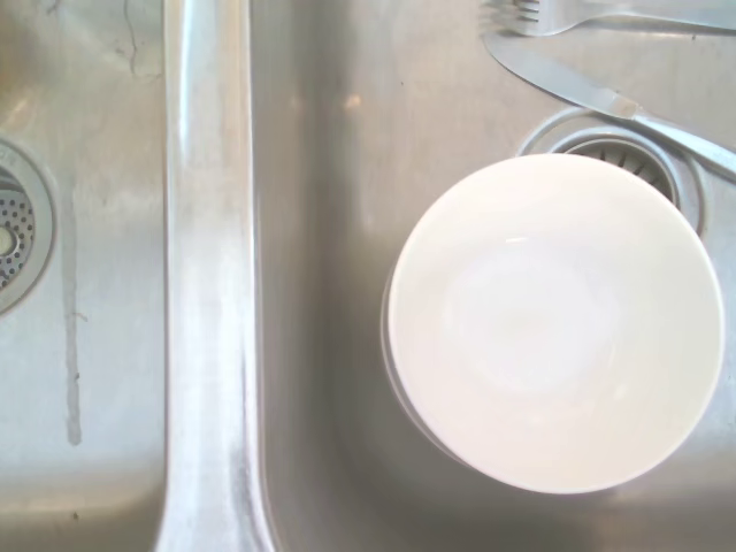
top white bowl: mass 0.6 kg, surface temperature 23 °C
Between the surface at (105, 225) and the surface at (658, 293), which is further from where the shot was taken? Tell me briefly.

I'd go with the surface at (105, 225).

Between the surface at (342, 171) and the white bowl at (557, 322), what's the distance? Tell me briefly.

Somewhere around 0.163 metres.

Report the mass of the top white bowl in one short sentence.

The top white bowl has a mass of 0.6 kg.

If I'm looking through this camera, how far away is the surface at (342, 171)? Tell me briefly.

Depth: 0.423 metres.

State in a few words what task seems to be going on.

Handling dirty dishes, perhaps for washing.

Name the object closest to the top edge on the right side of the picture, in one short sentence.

It is a metal fork.

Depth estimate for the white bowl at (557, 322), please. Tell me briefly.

Close to 0.342 metres.

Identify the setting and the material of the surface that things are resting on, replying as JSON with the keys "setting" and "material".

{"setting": "double-basin sink", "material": "stainless steel"}

